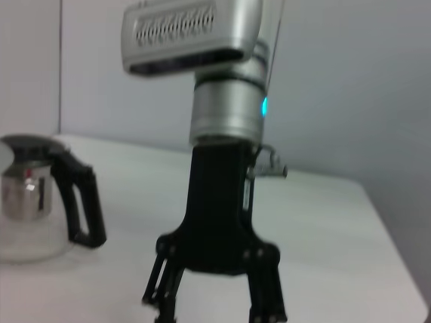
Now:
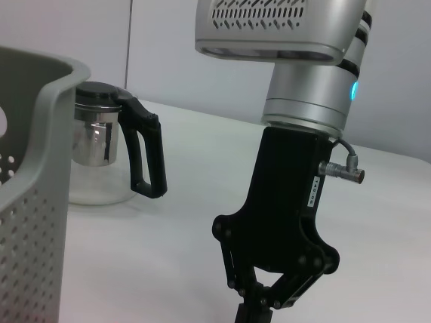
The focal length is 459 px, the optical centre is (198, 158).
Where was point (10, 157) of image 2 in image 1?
out of view
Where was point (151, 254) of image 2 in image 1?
[92, 310]
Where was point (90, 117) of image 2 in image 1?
[20, 173]
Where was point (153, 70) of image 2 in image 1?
[88, 105]
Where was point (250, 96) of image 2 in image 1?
[186, 125]
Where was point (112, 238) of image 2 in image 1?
[51, 297]
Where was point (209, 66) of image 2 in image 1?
[144, 98]
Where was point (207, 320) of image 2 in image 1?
out of view
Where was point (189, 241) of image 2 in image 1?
[131, 290]
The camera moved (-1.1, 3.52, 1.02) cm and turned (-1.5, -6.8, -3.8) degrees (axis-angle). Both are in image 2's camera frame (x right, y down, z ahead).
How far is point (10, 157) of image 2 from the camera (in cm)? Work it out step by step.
Same point in image 1: out of view, so can't triangulate
Depth ≈ 31.7 cm
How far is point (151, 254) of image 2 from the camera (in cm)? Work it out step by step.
Same point in image 1: (92, 310)
Lens distortion: small
Without the rotation = (92, 310) rotated by (1.5, 6.8, 3.8) degrees = (140, 288)
Disparity in y = 288 − 254 = 34 px
Pixels from centre = 288 − 158 = 130 px
Depth = (focal length × move down − pixels from centre × move ahead) ÷ disparity = (459 × 3.52 − 130 × 1.02) ÷ 34 = (1615.68 − 132.6) ÷ 34 = 1483.08 ÷ 34 = 43.6 cm
